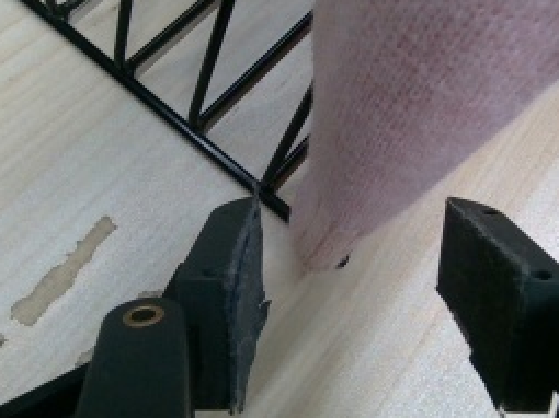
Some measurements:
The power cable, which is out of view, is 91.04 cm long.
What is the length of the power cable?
91.04 cm
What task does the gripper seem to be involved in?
It seems to be reaching to grasp, or having just released, a piece of soft fabric by a black wire rack.
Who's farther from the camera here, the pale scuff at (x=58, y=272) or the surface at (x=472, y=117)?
The pale scuff at (x=58, y=272).
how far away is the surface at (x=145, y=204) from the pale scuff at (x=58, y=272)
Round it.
Around 0.03 metres.
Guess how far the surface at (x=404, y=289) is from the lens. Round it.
Around 0.15 metres.
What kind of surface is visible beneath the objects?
It is a light, wood-grained surface with some worn patches.
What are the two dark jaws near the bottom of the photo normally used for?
They are normally used for gripping and holding objects.
